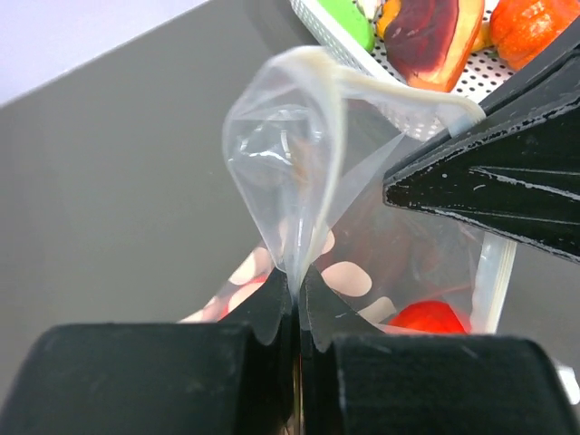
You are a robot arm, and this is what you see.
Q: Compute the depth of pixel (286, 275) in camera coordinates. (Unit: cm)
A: 12.2 centimeters.
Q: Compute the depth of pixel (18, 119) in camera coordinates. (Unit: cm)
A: 46.4 centimeters.
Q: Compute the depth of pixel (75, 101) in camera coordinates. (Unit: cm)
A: 46.0 centimeters.
